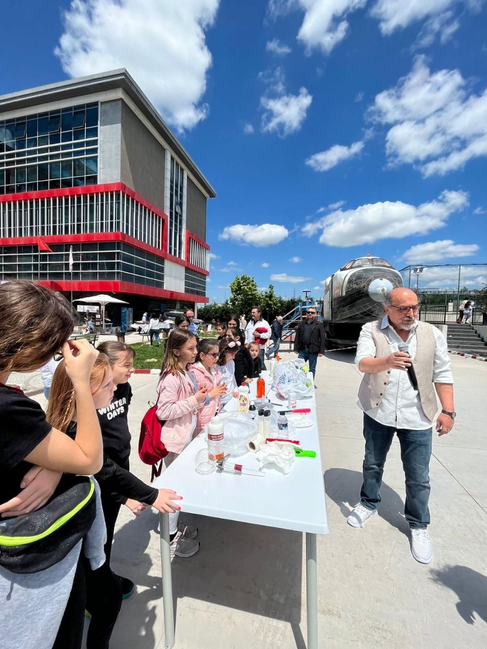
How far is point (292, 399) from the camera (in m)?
3.029
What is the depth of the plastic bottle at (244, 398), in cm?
288.3
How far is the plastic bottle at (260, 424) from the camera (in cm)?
230.9
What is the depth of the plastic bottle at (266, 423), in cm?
232.4
